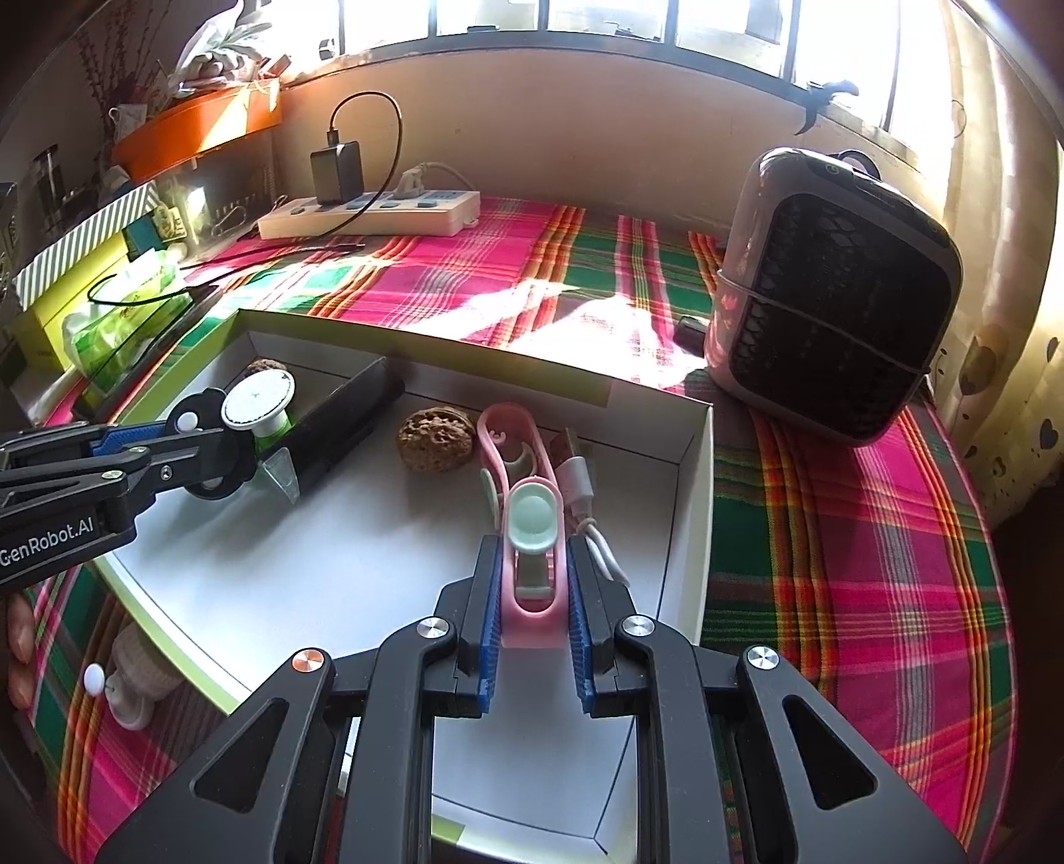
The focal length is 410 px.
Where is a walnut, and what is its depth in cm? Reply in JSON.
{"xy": [436, 432], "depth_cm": 13.9}
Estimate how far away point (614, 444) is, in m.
0.165
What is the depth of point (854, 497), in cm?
15.7
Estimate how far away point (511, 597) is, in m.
0.102
